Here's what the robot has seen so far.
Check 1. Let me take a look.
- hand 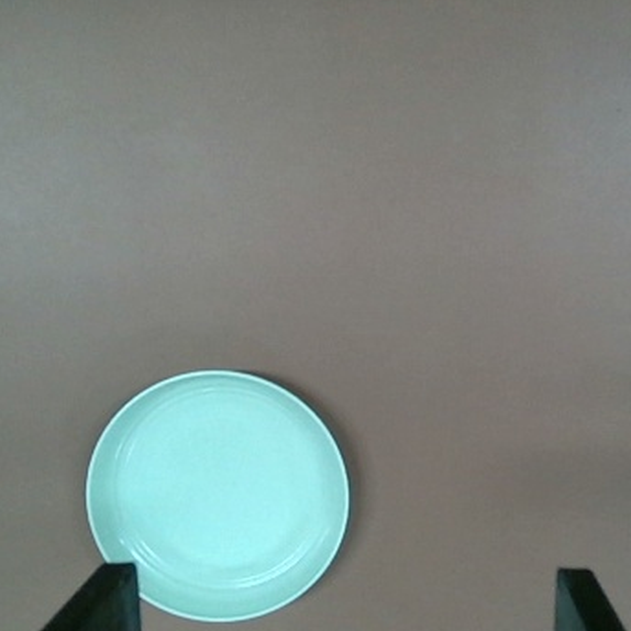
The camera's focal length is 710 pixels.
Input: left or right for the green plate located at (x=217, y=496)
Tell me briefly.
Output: Easy: left.
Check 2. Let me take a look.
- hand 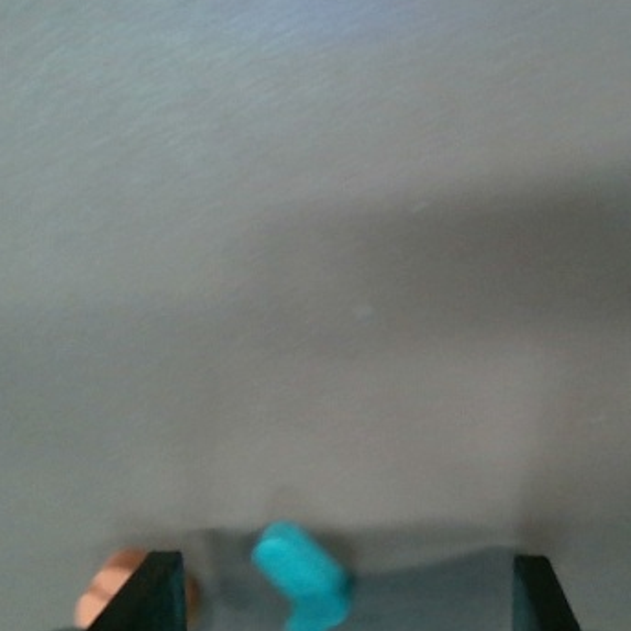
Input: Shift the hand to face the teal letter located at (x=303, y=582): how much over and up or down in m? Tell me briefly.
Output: Just 0.010 m to the left and 0.006 m up.
